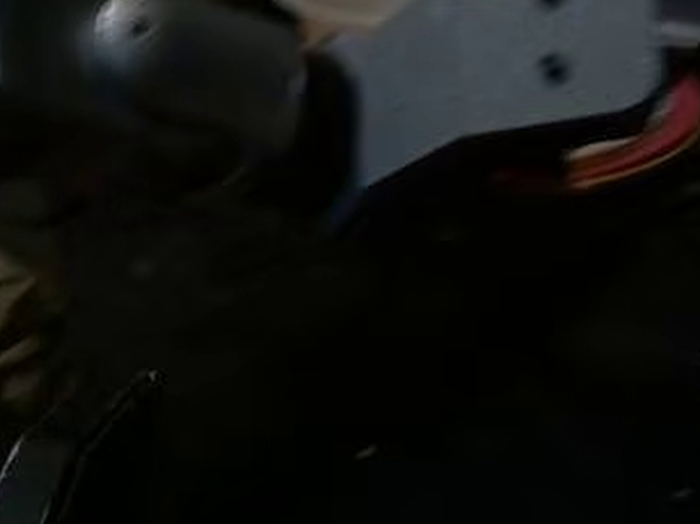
<question>the depth at the spot at pixel [232, 83]? In cm, please. Just the number.</question>
<answer>23.4</answer>
<question>Guess how far the spot at pixel [78, 280] is from the lens. In cm, please. Just the number.</question>
<answer>34.2</answer>
<question>How far back from the lens is the spot at pixel [211, 136]? In cm, please. Just the number.</question>
<answer>23.6</answer>
